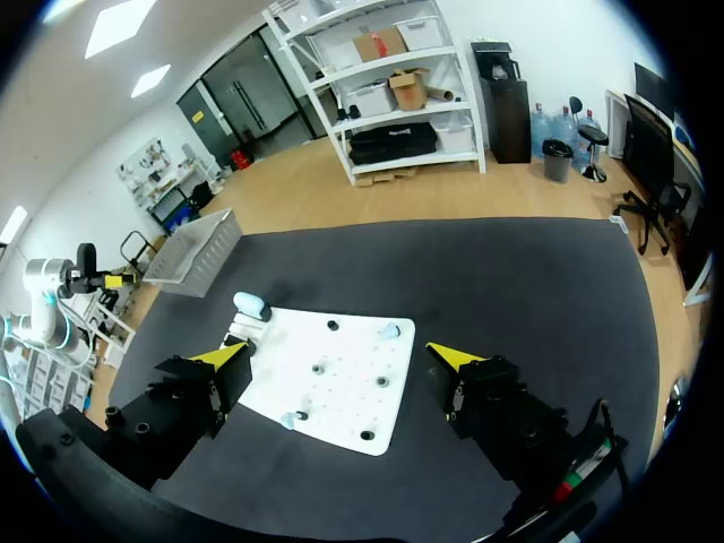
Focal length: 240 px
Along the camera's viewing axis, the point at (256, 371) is 11.7 inches out.
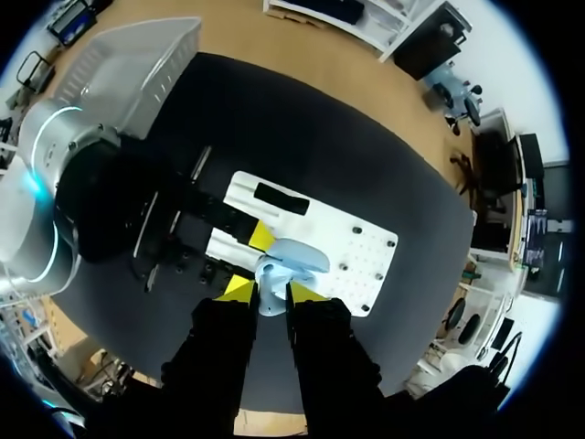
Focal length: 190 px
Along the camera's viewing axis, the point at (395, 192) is 12.1 inches out.
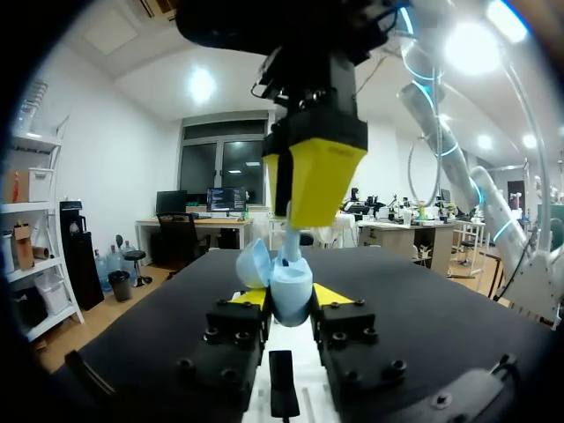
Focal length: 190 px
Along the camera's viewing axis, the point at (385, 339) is 6.9 inches out.
